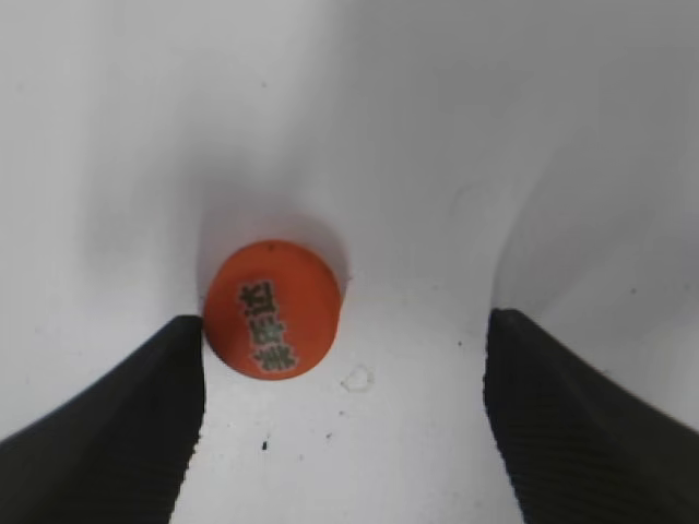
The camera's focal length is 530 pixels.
At what distance from the camera does the cap at column 271, row 309 appear (inches)? Answer in a sentence.
Measured from the camera, the cap at column 271, row 309 is 4 inches away.
is the camera less than 2 inches away from point column 169, row 407
No.
How far from the camera would you say point column 392, row 168 is (inches)? Answer in a sentence.
The distance between the lens and point column 392, row 168 is 4 inches.
I'm checking: point column 354, row 116 further than 10 inches from the camera?
No.
the depth at point column 406, row 142 (inches)? Answer in a sentence.
Along the camera's viewing axis, point column 406, row 142 is 4 inches out.
What's the z-distance of point column 180, row 389 from the camera (inches)? Answer in a sentence.
Point column 180, row 389 lies at roughly 4 inches from the camera.
I'd like to know the distance between point column 180, row 389 and the cap at column 271, row 309. I need it in inches. Answer in a sentence.
The cap at column 271, row 309 lies at a distance from point column 180, row 389 of about 1 inch.
Find the distance between point column 507, row 454 and the camera. I need it in inches. Answer in a sentence.
From the lens, point column 507, row 454 is about 4 inches away.
